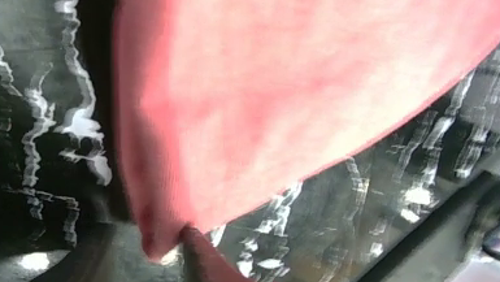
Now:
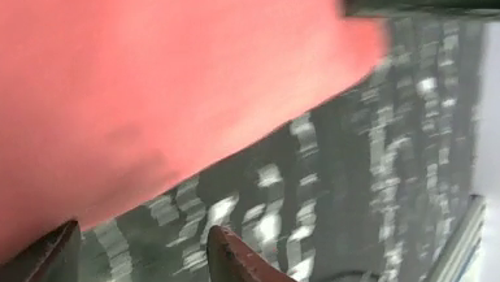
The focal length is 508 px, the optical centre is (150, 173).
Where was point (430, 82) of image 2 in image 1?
out of view
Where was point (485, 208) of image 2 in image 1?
out of view
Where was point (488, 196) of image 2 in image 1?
out of view
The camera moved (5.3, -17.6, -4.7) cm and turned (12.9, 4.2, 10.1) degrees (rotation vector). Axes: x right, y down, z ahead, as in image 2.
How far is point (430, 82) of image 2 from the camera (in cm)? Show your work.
In image 1: out of view, so can't triangulate
Estimated depth ≈ 43.1 cm
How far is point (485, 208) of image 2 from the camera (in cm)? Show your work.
In image 1: out of view, so can't triangulate
Estimated depth ≈ 70.7 cm
